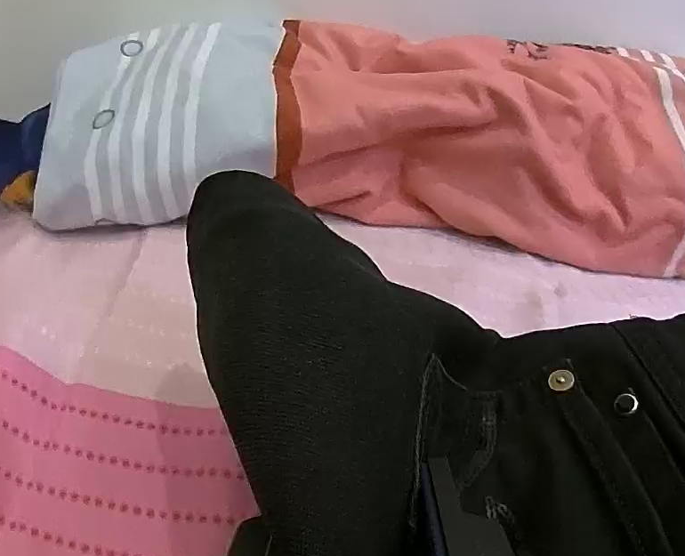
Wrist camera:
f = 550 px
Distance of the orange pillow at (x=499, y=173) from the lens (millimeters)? 325
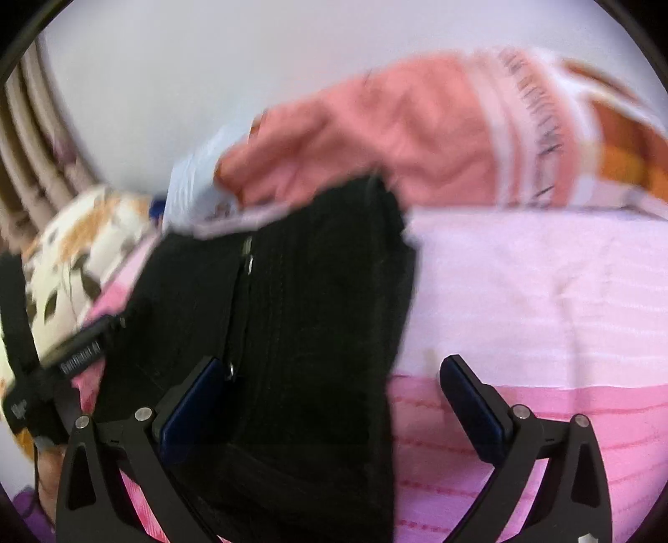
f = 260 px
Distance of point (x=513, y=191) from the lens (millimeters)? 162
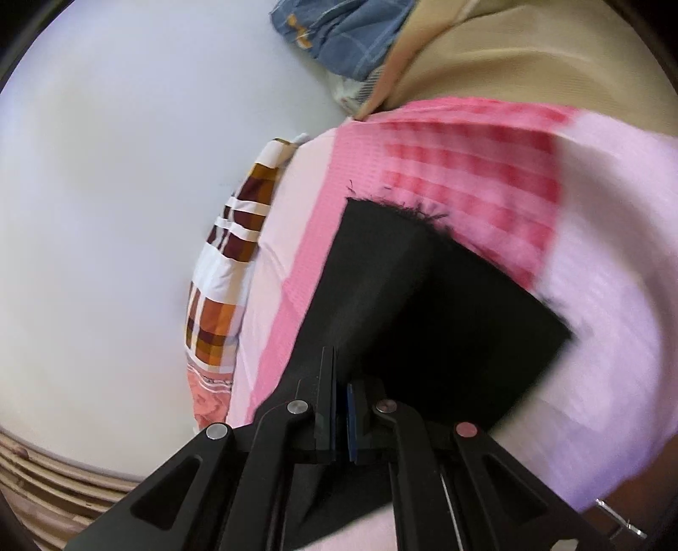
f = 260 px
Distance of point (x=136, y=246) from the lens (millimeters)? 544
